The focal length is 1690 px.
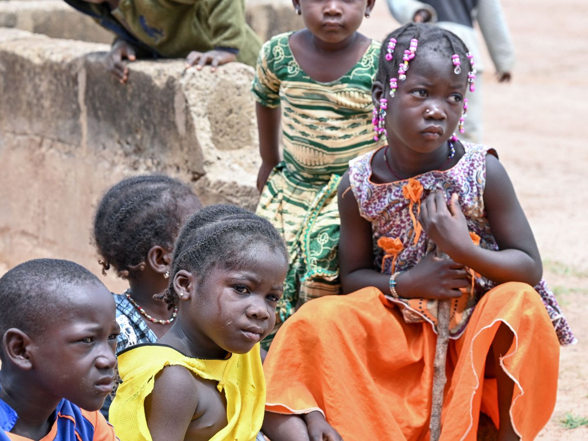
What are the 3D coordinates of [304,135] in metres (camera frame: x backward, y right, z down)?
(-6.41, 0.04, -0.33)

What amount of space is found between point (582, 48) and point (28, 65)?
2326cm

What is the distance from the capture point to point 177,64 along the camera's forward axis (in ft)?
25.3

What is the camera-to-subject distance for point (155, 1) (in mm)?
7937

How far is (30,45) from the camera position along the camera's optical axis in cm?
922

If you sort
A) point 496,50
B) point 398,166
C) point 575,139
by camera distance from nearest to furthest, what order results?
point 398,166 < point 496,50 < point 575,139

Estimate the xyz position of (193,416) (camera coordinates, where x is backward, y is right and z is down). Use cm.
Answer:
(-434, -26, 50)

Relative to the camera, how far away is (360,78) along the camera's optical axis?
626cm

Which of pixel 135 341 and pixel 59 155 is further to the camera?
pixel 59 155

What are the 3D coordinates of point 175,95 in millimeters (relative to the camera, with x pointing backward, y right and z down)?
(-7508, -528, -555)

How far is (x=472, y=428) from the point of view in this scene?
4887mm

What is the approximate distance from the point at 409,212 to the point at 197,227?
1.14 m

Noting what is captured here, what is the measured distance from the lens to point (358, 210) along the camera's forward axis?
5611 mm

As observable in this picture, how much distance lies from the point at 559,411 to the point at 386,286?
1564 mm

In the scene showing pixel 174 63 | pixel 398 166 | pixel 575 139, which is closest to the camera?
pixel 398 166

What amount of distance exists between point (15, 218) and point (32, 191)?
0.39 m

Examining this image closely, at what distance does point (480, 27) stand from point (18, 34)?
3.52 m

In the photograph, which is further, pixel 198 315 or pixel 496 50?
pixel 496 50

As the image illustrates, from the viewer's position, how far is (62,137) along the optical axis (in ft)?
29.6

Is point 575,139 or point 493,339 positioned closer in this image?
point 493,339

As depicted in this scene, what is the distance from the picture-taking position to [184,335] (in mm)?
4502

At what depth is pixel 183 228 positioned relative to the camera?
4.67 meters

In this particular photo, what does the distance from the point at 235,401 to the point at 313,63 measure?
2131 millimetres
